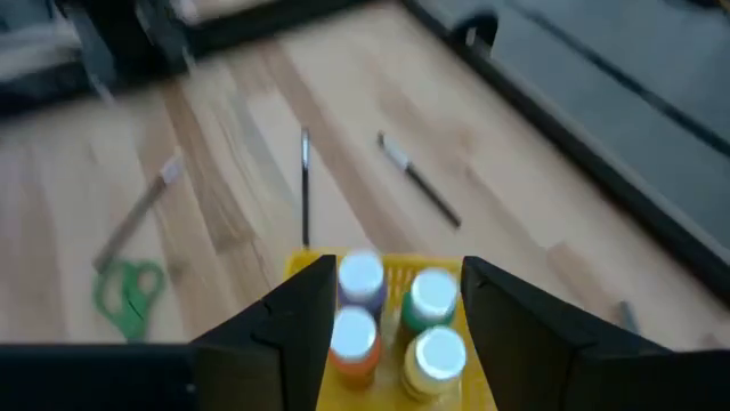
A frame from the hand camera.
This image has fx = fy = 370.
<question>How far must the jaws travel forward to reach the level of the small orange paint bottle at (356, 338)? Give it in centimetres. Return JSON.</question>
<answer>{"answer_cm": 6.5}</answer>
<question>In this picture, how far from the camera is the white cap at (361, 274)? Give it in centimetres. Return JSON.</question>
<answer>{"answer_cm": 21.8}</answer>
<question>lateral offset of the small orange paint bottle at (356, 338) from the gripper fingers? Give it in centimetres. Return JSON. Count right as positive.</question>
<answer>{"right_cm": -1.5}</answer>
